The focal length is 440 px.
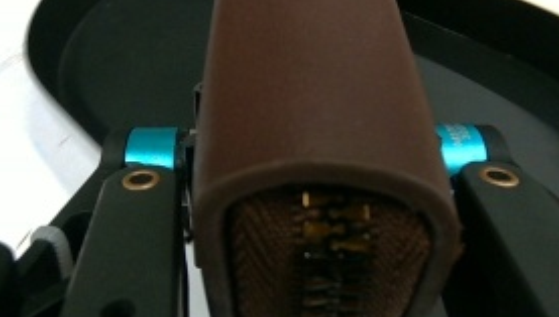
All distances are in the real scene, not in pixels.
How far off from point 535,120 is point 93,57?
0.218m

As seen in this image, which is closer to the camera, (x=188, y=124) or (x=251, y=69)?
(x=251, y=69)

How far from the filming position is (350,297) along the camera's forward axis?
0.067 metres

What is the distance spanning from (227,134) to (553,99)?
0.163m

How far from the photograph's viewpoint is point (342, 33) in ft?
0.237

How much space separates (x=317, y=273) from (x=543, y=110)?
0.154 metres

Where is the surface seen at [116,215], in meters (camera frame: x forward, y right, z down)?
(0.067, -0.025, 0.009)

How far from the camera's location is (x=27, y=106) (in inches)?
9.01

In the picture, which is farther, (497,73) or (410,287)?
(497,73)

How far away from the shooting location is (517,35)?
18.0 cm

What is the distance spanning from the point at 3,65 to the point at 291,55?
25.2cm

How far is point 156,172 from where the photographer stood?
79 mm

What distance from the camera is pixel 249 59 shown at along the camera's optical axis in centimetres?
6.9

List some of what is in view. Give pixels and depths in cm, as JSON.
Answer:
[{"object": "brown zippered pouch", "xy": [317, 95], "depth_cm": 6.3}]

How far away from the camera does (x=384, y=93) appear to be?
0.217ft

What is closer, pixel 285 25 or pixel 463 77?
pixel 285 25

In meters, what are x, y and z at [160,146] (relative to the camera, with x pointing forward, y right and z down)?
(0.089, -0.024, -0.003)

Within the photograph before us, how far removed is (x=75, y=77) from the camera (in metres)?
0.232
